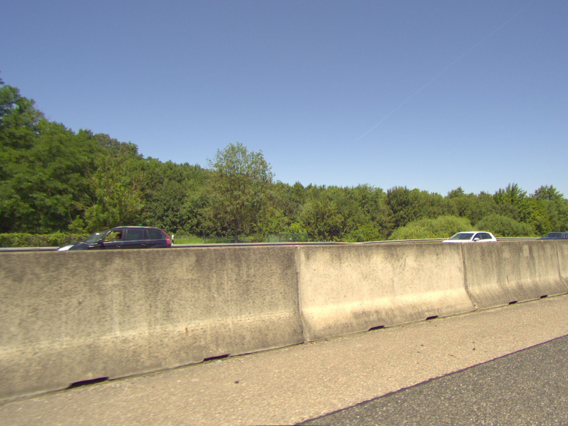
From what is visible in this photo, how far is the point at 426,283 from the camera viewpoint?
574 centimetres

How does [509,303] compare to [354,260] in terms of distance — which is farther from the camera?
[509,303]

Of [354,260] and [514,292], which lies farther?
[514,292]

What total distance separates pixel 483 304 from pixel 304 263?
3702 millimetres

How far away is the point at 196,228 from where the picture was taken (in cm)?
6469

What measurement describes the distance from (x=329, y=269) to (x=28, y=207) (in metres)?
53.9

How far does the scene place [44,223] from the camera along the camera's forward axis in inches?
1878

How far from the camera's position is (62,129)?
5652cm

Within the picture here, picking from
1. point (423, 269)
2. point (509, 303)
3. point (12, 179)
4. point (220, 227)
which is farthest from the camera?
point (220, 227)

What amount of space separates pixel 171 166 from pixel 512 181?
7239 centimetres

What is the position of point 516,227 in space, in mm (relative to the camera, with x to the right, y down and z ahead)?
(37824, 2197, 56460)

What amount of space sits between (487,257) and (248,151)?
38.1 m

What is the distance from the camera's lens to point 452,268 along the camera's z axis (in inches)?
241

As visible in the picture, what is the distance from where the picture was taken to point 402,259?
5.50m

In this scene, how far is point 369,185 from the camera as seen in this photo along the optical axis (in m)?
61.4

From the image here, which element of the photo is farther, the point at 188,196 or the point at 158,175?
the point at 158,175

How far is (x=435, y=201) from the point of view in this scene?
63.5 meters

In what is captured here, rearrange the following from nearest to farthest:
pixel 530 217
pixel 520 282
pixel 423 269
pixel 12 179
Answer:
1. pixel 423 269
2. pixel 520 282
3. pixel 12 179
4. pixel 530 217

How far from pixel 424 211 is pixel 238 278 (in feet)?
197

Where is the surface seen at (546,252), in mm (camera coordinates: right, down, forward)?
(5961, 863, 7874)

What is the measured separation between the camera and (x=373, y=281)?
5.16m

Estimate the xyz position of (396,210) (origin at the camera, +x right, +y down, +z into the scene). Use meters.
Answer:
(18.59, -0.42, 57.48)

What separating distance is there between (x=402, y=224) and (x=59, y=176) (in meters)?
49.5
